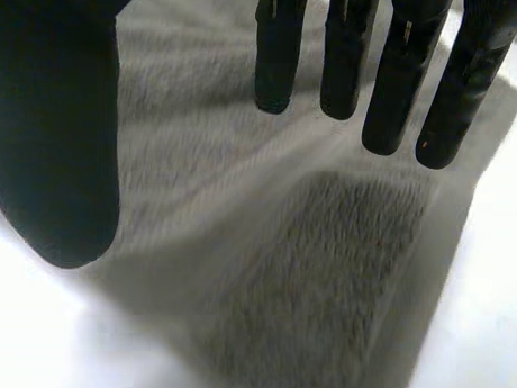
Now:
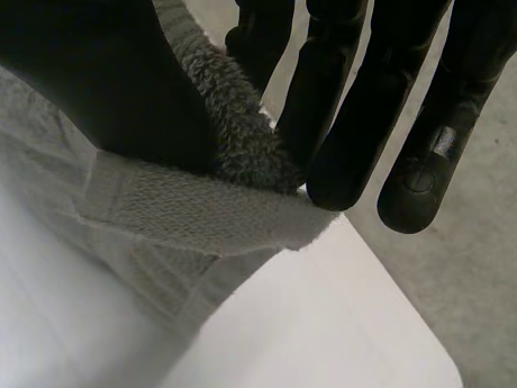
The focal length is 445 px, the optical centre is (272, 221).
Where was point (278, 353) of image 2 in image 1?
out of view
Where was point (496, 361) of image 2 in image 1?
out of view
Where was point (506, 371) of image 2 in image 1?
out of view
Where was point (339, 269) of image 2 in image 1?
out of view
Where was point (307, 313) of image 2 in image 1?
out of view
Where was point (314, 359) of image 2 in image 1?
out of view
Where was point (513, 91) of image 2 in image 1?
out of view
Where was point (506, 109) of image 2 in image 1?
out of view
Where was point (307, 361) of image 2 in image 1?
out of view
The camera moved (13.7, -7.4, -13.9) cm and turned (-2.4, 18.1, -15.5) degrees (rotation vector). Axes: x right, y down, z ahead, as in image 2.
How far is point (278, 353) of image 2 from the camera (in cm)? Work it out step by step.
Same point in image 1: out of view, so can't triangulate
Depth ≈ 48.4 cm
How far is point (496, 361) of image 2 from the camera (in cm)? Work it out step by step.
Same point in image 1: out of view, so can't triangulate
Depth ≈ 71.1 cm
